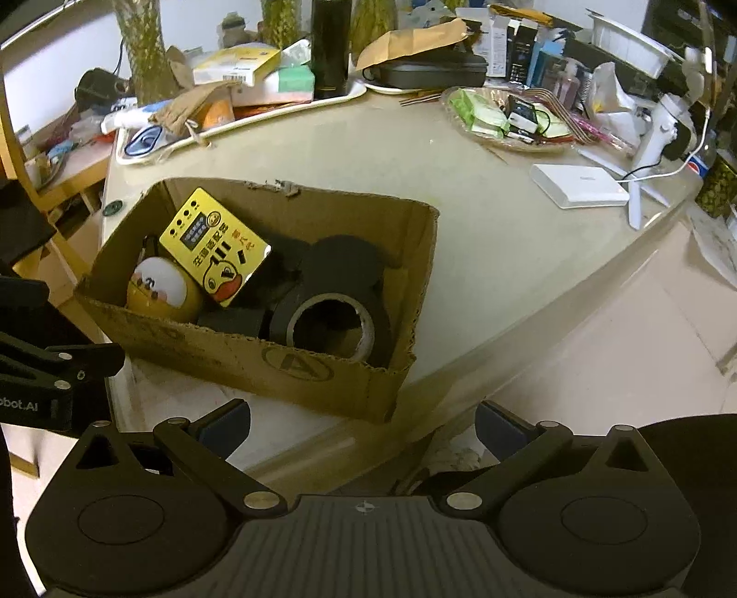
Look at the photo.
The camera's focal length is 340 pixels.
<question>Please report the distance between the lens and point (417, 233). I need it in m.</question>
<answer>0.248m</answer>
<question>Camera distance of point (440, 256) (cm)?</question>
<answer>31.1cm</answer>
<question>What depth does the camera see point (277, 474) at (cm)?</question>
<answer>20.8cm</answer>
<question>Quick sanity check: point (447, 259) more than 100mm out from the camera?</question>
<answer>yes</answer>
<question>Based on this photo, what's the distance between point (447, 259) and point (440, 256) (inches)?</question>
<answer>0.3in</answer>
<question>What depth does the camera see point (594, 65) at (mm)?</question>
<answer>472mm</answer>
